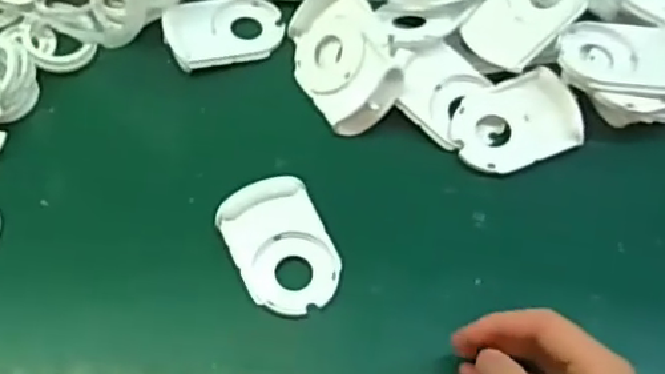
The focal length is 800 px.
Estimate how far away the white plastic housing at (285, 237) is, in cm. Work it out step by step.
Edge pixels: (250, 183), (311, 311)
Real size ≈ 8.6 cm
Size in pixels = √((311 − 250)² + (311 − 183)²) = 142 px
Depth = focal length × real size ÷ size in pixels = 800 × 8.6 ÷ 142 = 48.5 cm
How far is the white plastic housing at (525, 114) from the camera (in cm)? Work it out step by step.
Edge pixels: (456, 146), (576, 99)
Real size ≈ 8.4 cm
Size in pixels = √((576 − 456)² + (146 − 99)²) = 129 px
Depth = focal length × real size ÷ size in pixels = 800 × 8.4 ÷ 129 = 52.1 cm
